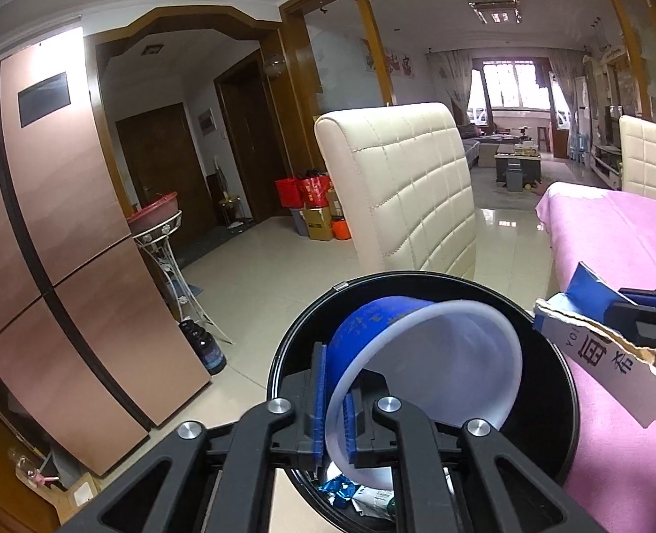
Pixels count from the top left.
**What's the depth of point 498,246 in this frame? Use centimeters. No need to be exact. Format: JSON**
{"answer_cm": 191}

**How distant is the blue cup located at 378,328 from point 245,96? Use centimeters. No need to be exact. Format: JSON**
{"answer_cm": 385}

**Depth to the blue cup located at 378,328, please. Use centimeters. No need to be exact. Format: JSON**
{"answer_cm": 9}

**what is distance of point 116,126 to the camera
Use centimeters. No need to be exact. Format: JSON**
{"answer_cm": 273}

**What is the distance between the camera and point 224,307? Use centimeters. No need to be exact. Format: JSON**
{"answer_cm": 202}

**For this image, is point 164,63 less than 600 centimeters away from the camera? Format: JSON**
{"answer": true}

